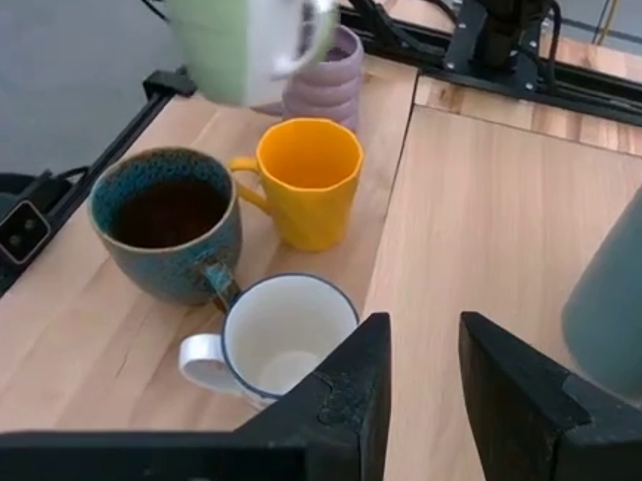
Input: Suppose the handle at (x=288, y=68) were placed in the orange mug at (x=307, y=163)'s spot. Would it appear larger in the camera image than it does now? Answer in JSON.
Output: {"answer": "no"}
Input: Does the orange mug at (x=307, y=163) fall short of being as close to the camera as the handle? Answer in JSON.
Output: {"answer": "yes"}
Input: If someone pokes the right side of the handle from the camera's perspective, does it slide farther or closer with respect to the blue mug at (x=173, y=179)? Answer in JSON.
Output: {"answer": "closer"}
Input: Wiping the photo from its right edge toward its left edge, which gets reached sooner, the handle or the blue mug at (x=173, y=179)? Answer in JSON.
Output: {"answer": "the handle"}
